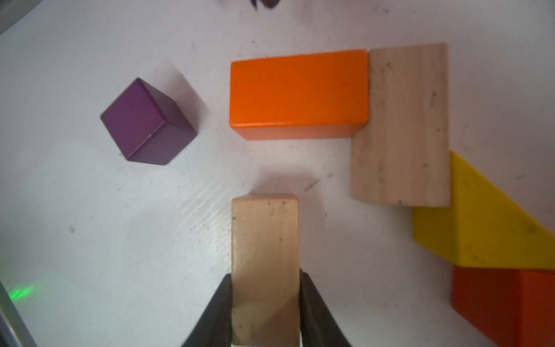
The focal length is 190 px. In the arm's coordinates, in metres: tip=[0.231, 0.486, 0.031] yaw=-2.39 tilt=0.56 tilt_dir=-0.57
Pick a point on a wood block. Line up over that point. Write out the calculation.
Wood block: pixel (263, 229)
Spot straight below the gripper: (270, 284)
Offset right in the image ≈ 0.000 m
Offset up in the image ≈ 0.028 m
Image right, in the arm's axes = (cos(yaw), sin(yaw)) = (cos(-2.39), sin(-2.39)) = (-0.731, -0.683)
Image up, in the arm's axes = (-sin(yaw), cos(yaw)) = (0.683, -0.731)
Move = offset right × image right + offset up × image up = 0.000 × (-0.731, -0.683) + 0.028 × (0.683, -0.731) = (0.019, -0.020) m
Goal = tip + move = (0.231, 0.486) + (0.019, -0.020) = (0.250, 0.466) m
Length of the move = √(0.019² + (-0.020)²) = 0.028 m
Lined up to begin with (within 0.02 m)? 0.028 ≥ 0.02, so no
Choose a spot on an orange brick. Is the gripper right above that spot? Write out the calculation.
Orange brick: pixel (297, 93)
Spot straight below the gripper: (270, 284)
Offset right in the image ≈ 0.014 m
Offset up in the image ≈ 0.083 m
Image right, in the arm's axes = (cos(yaw), sin(yaw)) = (cos(-2.39), sin(-2.39)) = (-0.731, -0.683)
Image up, in the arm's axes = (-sin(yaw), cos(yaw)) = (0.683, -0.731)
Move = offset right × image right + offset up × image up = 0.014 × (-0.731, -0.683) + 0.083 × (0.683, -0.731) = (0.046, -0.070) m
Goal = tip + move = (0.231, 0.486) + (0.046, -0.070) = (0.277, 0.416) m
Length of the move = √(0.046² + (-0.070)²) = 0.084 m
Lined up (within 0.02 m)? 0.084 ≥ 0.02, so no
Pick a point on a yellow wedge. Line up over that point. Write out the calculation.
Yellow wedge: pixel (480, 221)
Spot straight below the gripper: (270, 284)
Offset right in the image ≈ 0.082 m
Offset up in the image ≈ 0.032 m
Image right, in the arm's axes = (cos(yaw), sin(yaw)) = (cos(-2.39), sin(-2.39)) = (-0.731, -0.683)
Image up, in the arm's axes = (-sin(yaw), cos(yaw)) = (0.683, -0.731)
Move = offset right × image right + offset up × image up = 0.082 × (-0.731, -0.683) + 0.032 × (0.683, -0.731) = (-0.038, -0.079) m
Goal = tip + move = (0.231, 0.486) + (-0.038, -0.079) = (0.193, 0.407) m
Length of the move = √((-0.038)² + (-0.079)²) = 0.088 m
Lined up to begin with (within 0.02 m)? 0.088 ≥ 0.02, so no
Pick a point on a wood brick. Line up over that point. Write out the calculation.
Wood brick: pixel (402, 126)
Spot straight below the gripper: (270, 284)
Offset right in the image ≈ 0.056 m
Offset up in the image ≈ 0.067 m
Image right, in the arm's axes = (cos(yaw), sin(yaw)) = (cos(-2.39), sin(-2.39)) = (-0.731, -0.683)
Image up, in the arm's axes = (-sin(yaw), cos(yaw)) = (0.683, -0.731)
Move = offset right × image right + offset up × image up = 0.056 × (-0.731, -0.683) + 0.067 × (0.683, -0.731) = (0.005, -0.087) m
Goal = tip + move = (0.231, 0.486) + (0.005, -0.087) = (0.236, 0.399) m
Length of the move = √(0.005² + (-0.087)²) = 0.087 m
Lined up to begin with (within 0.02 m)? 0.087 ≥ 0.02, so no
